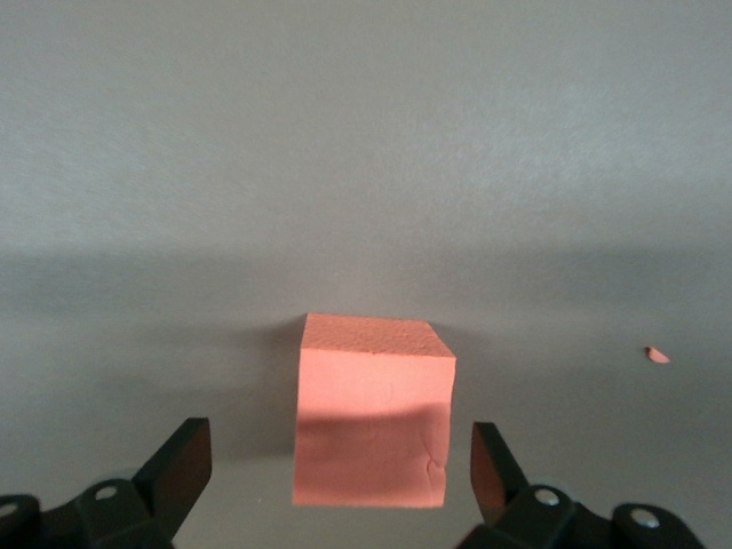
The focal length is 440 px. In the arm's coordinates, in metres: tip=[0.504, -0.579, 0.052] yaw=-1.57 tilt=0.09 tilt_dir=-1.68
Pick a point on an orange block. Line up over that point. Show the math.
Orange block: pixel (372, 411)
Going straight down, the gripper lands at: (341, 447)
Error right in the image ≈ 0.012 m
Error up in the image ≈ 0.015 m
Image right, in the arm's axes = (cos(yaw), sin(yaw)) = (cos(-1.57), sin(-1.57)) = (0.001, -1.000)
Image up, in the arm's axes = (-sin(yaw), cos(yaw)) = (1.000, 0.001)
Move = error right × image right + error up × image up = 0.012 × (0.001, -1.000) + 0.015 × (1.000, 0.001) = (0.015, -0.012) m
Target = tip + move = (0.504, -0.579) + (0.015, -0.012) = (0.519, -0.591) m
Length of the move = √(0.015² + (-0.012)²) = 0.019 m
Lined up before the move (within 0.02 m)? 0.019 < 0.02, so yes
